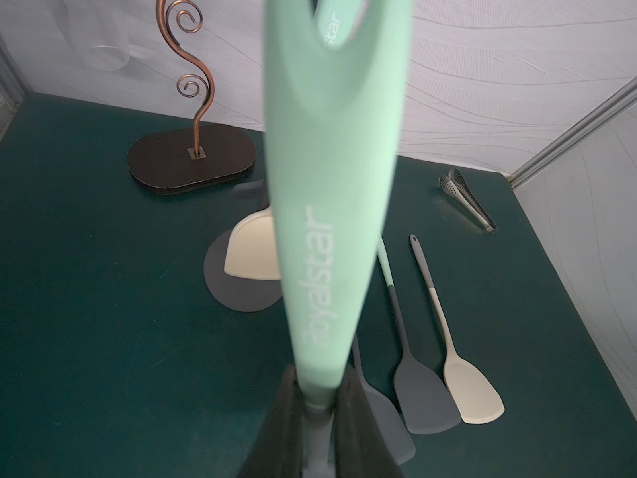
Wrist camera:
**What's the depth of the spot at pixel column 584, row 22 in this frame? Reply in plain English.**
From the lens, the spot at pixel column 584, row 22 is about 46.0 cm away.

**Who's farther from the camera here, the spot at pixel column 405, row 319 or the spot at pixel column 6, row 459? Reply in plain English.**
In this photo, of the spot at pixel column 405, row 319 and the spot at pixel column 6, row 459, the more distant one is the spot at pixel column 405, row 319.

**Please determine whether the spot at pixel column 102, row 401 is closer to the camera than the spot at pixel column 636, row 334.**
yes

